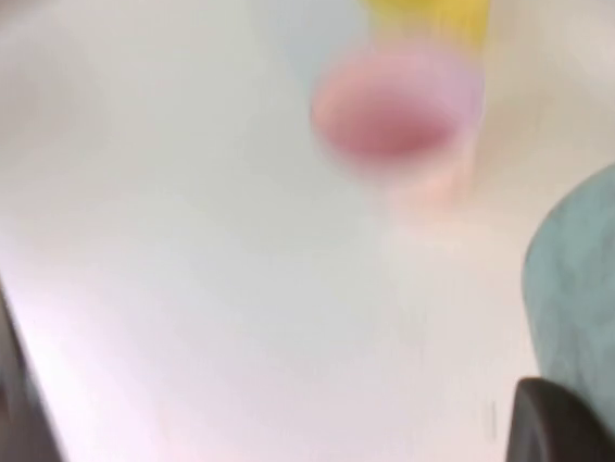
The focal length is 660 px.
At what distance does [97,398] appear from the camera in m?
0.383

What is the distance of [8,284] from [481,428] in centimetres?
31.3

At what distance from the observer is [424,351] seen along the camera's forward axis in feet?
1.089

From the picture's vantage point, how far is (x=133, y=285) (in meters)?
0.401

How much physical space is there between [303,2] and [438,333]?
25.6 centimetres

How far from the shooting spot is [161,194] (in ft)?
1.392

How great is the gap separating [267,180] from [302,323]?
0.319ft

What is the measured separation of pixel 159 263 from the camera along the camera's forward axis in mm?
403

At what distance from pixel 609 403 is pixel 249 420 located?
0.271 meters

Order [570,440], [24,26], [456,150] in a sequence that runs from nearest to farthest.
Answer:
[570,440]
[456,150]
[24,26]

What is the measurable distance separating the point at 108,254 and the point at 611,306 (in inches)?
14.31

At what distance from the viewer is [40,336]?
41.3cm

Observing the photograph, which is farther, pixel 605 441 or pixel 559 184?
pixel 559 184

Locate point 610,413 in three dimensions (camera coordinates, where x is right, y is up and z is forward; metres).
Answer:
(0.043, -0.026, 0.094)

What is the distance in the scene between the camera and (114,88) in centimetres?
47.8

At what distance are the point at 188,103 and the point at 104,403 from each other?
0.665ft

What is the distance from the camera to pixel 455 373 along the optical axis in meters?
0.323

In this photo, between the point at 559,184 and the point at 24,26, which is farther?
the point at 24,26

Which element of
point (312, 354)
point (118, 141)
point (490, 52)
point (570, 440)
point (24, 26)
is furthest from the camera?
point (24, 26)

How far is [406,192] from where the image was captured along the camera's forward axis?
0.328 meters

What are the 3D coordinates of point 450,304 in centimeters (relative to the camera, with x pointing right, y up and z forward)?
(7.4, -3.8, 33.8)

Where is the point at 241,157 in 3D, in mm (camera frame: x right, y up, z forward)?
(-42, 47, 420)

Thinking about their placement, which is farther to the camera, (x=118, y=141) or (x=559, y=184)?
(x=118, y=141)
